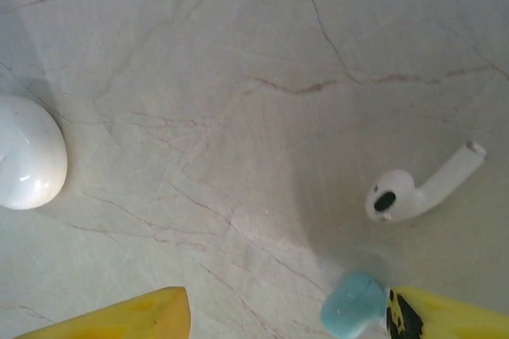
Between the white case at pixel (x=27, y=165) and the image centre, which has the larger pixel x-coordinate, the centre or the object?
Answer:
the centre
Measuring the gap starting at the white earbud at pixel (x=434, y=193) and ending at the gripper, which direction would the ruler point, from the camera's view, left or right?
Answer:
left
